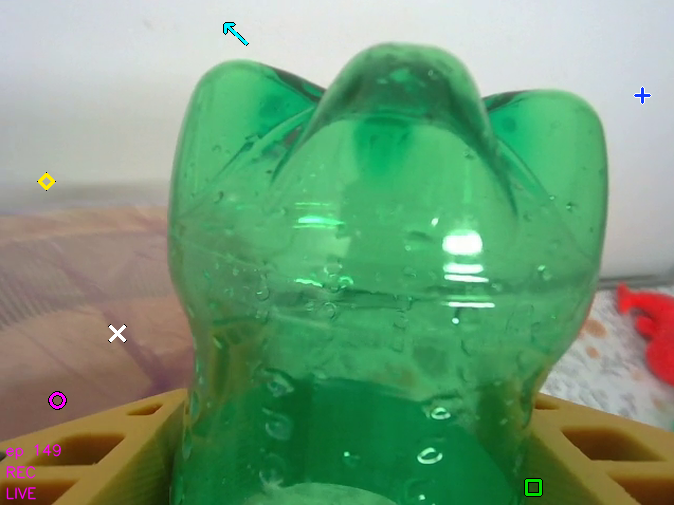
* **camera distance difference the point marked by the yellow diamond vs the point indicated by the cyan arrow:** 8.3 centimeters.
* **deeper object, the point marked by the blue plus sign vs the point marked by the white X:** The point marked by the blue plus sign.
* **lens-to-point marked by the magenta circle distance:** 41.7 centimeters.
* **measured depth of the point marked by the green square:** 7.0 centimeters.
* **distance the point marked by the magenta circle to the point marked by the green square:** 48.5 centimeters.
